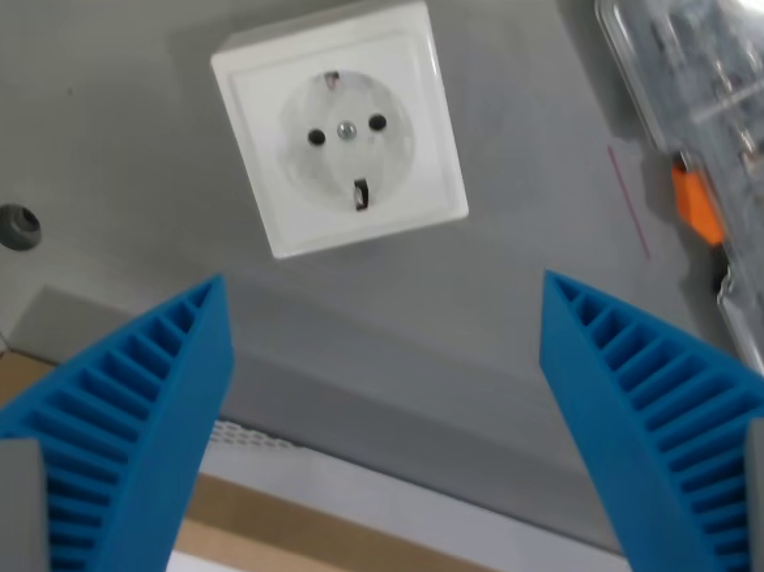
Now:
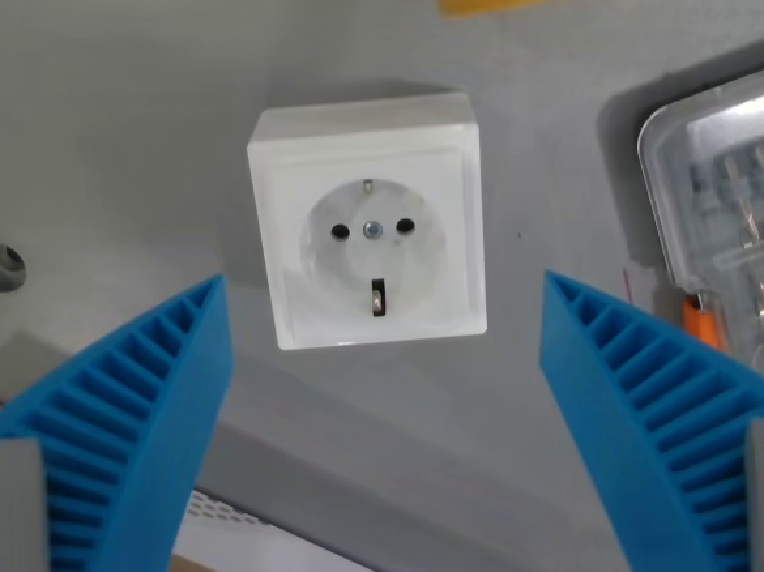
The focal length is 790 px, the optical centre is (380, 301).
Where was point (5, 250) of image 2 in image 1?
[22, 211]
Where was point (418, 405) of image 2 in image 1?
[427, 311]
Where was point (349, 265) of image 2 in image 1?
[329, 170]
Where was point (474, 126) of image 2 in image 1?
[423, 4]
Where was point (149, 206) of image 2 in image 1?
[141, 149]
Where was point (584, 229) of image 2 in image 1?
[561, 109]
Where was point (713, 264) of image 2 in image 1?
[691, 122]
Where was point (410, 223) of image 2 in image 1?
[382, 120]
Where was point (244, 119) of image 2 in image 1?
[216, 49]
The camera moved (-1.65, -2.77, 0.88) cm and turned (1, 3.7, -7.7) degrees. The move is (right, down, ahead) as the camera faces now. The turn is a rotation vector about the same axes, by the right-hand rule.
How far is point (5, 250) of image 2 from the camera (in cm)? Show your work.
Same point in image 1: (22, 211)
Lens distortion: small
Corrected for the turn = (22, 211) rotated by (-1, -3.7, 7.7) degrees = (-25, 170)
Disparity in y = 170 − 250 = -80 px
Pixels from centre = 170 − 301 = -131 px
Depth = (focal length × move down − pixels from centre × move ahead) ÷ disparity = (790 × (-2.77) − (-131) × 0.88) ÷ (-80) = (-2188.3 − (-115.28)) ÷ (-80) = -2073.02 ÷ (-80) = 25.9 cm
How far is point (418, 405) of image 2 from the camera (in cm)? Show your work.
Same point in image 1: (427, 311)
Lens distortion: small
Corrected for the turn = (427, 311) rotated by (-1, -3.7, 7.7) degrees = (373, 328)
Disparity in y = 328 − 405 = -77 px
Pixels from centre = 328 − 301 = 27 px
Depth = (focal length × move down − pixels from centre × move ahead) ÷ disparity = (790 × (-2.77) − 27 × 0.88) ÷ (-77) = (-2188.3 − 23.76) ÷ (-77) = -2212.06 ÷ (-77) = 28.7 cm
